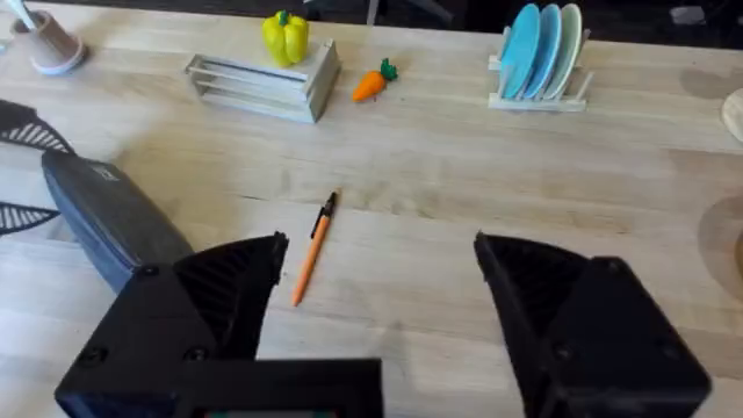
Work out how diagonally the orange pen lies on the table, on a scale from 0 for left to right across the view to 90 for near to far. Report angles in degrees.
74°
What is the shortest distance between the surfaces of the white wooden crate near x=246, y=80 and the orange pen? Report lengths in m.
0.111 m
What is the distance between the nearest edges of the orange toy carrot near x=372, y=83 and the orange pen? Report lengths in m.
0.141 m
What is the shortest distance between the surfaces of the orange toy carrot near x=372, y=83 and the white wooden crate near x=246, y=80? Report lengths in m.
0.032 m
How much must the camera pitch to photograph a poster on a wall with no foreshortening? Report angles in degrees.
65°
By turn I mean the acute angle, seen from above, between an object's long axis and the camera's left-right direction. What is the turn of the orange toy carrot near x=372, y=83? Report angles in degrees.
43°
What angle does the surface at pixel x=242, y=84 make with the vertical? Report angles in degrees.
20°
